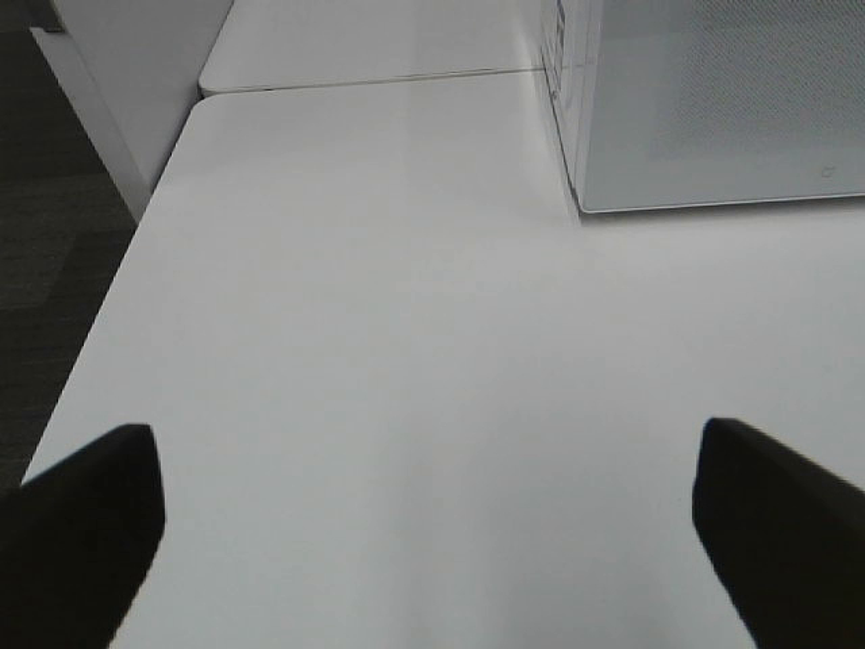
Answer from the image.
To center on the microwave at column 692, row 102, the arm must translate right.
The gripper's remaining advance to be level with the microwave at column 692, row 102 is 36.3 cm.
